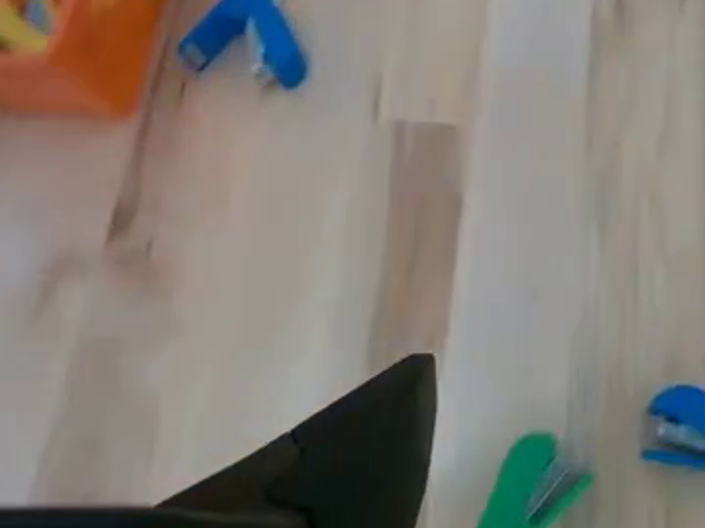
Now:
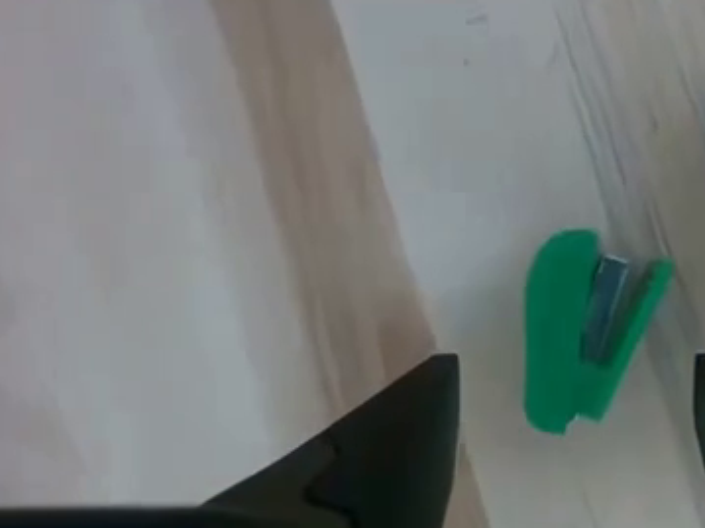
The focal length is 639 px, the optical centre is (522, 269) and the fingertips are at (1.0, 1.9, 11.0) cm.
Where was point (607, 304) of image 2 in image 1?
[546, 488]
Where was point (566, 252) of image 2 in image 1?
[536, 442]
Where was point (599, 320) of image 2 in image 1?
[538, 496]
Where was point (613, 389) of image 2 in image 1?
out of view
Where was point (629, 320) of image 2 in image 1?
[555, 501]
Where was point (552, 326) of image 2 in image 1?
[511, 486]
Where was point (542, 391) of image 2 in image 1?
[496, 522]
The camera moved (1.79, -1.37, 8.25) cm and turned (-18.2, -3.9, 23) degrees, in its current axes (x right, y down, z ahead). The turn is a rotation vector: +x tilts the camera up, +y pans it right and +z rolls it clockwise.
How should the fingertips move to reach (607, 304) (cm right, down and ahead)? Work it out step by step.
Match in image 1: (546, 488)
Lens distortion: small
Without the rotation = (546, 488) rotated by (18.2, 3.9, -23) degrees = (628, 249)
Parallax in y = 249 - 304 = -55 px
Pixels from centre = 249 - 269 = -20 px
Depth = (focal length · move down - pixels from centre · move ahead) / parallax = (639 · (-1.37) - (-20) · 8.25) / (-55) = (-875.43 - (-165)) / (-55) = -710.43 / (-55) = 12.9 cm
Right of the camera = (x - centre x) · depth / focal length = (607 - 522) · 12.9 / 639 = 1.7 cm
Down from the camera = (y - centre y) · depth / focal length = (304 - 269) · 12.9 / 639 = 0.7 cm
Offset = (right, down, depth) - fingertips = (1.7, 0.7, 12.9) - (1.0, 1.9, 11.0) = (0.7, -1.2, 1.9) cm
If I closed now, would that point be between the fingertips? no
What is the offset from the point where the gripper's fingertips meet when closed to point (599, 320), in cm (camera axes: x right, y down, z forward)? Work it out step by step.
Match in image 1: (538, 496)
Lens distortion: small
Without the rotation = (538, 496) rotated by (18.2, 3.9, -23) degrees = (623, 259)
Parallax in y = 259 - 320 = -61 px
Pixels from centre = 259 - 269 = -10 px
Depth = (focal length · move down - pixels from centre · move ahead) / parallax = (639 · (-1.37) - (-10) · 8.25) / (-61) = (-875.43 - (-82.5)) / (-61) = -792.93 / (-61) = 13.0 cm
Right of the camera = (x - centre x) · depth / focal length = (599 - 522) · 13.0 / 639 = 1.6 cm
Down from the camera = (y - centre y) · depth / focal length = (320 - 269) · 13.0 / 639 = 1.0 cm
Offset = (right, down, depth) - fingertips = (1.6, 1.0, 13.0) - (1.0, 1.9, 11.0) = (0.6, -0.9, 2.0) cm
If I closed now, would that point be between the fingertips? no
